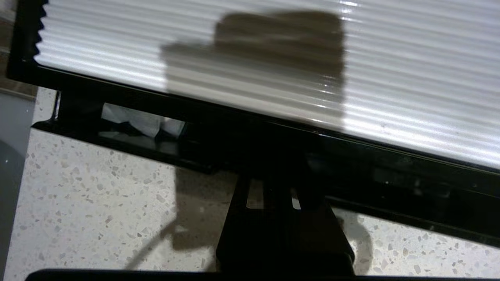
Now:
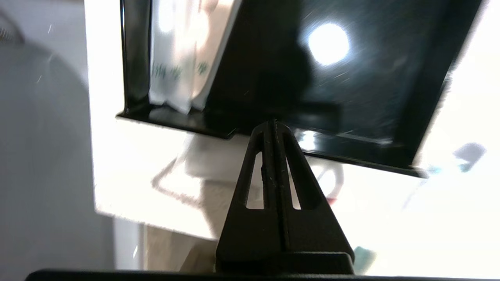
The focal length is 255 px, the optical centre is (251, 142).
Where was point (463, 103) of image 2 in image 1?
out of view
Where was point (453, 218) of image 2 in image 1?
out of view
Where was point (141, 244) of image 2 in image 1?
out of view
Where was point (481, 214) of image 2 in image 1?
out of view
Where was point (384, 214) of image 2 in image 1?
out of view
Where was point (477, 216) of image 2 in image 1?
out of view
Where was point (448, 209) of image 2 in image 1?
out of view
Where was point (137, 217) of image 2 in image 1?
out of view
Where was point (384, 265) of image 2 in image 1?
out of view
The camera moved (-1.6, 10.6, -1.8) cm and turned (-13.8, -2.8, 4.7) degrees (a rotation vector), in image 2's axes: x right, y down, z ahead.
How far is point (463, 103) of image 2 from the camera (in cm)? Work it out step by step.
Match in image 1: out of view, so can't triangulate
Depth ≈ 18.6 cm
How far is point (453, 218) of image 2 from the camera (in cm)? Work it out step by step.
Match in image 1: out of view, so can't triangulate
Depth ≈ 20.9 cm
